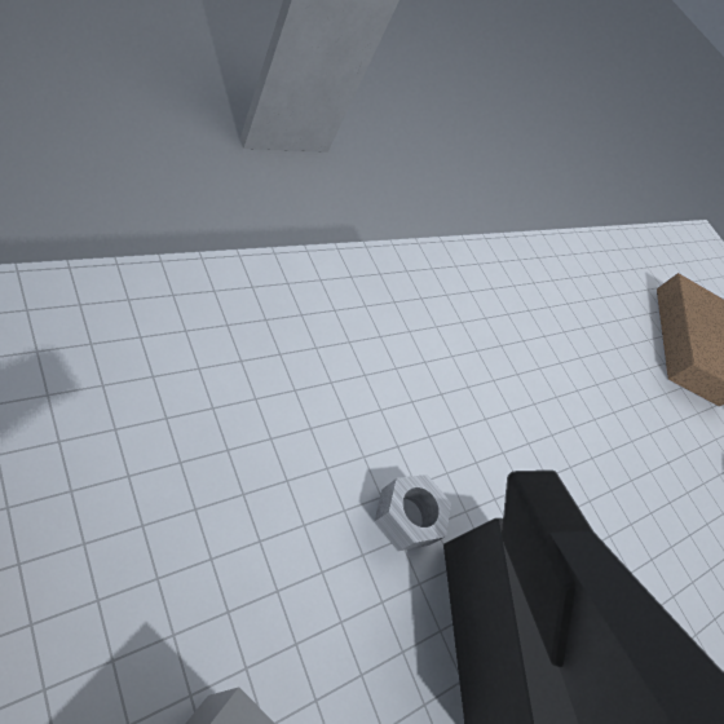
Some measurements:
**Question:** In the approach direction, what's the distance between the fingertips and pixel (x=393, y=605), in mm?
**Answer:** 118

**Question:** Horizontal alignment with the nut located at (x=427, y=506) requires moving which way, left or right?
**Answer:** right

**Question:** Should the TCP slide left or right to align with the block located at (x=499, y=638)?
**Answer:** right

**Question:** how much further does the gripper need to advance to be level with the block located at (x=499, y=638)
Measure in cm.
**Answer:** 9.1

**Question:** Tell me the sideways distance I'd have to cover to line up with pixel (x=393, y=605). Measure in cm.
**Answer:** right: 4.3

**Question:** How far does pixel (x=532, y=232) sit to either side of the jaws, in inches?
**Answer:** right: 7.1

